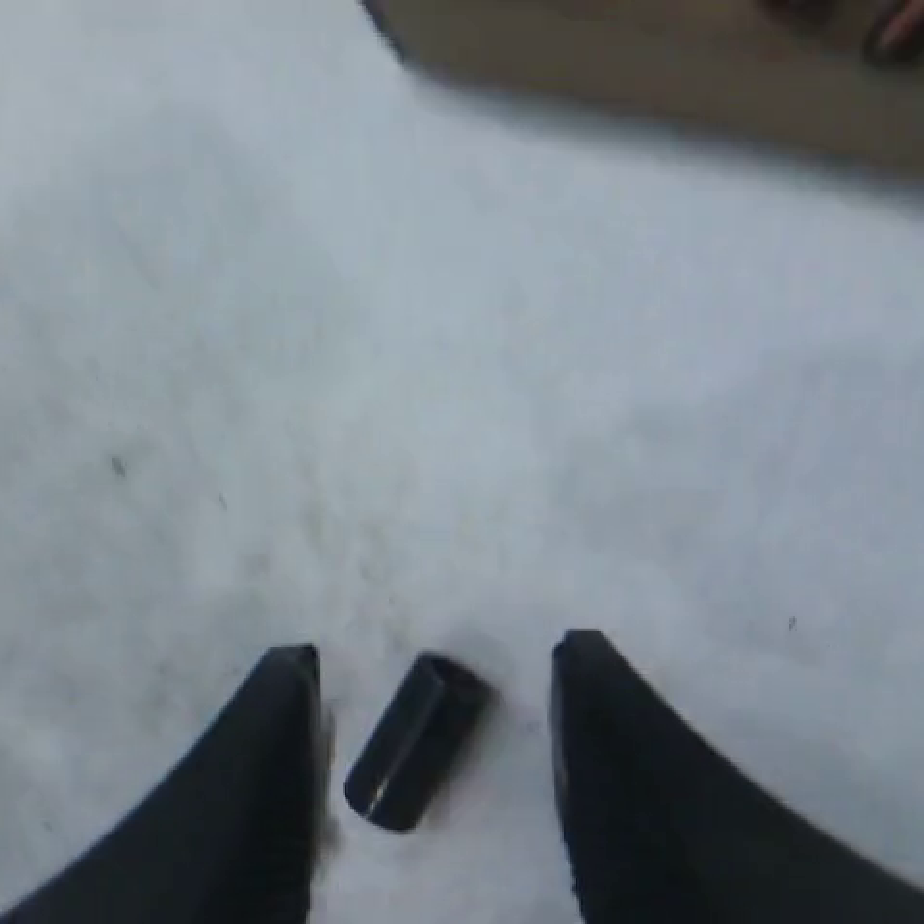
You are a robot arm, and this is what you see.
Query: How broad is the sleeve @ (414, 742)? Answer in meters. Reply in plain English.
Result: In reality, the sleeve @ (414, 742) is 0.019 meters wide.
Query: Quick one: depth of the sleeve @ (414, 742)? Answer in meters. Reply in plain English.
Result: Along the camera's viewing axis, the sleeve @ (414, 742) is 0.214 meters out.
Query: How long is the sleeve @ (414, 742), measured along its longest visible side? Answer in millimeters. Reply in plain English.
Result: Based on the photo, the length of the sleeve @ (414, 742) is estimated at 40 millimeters.
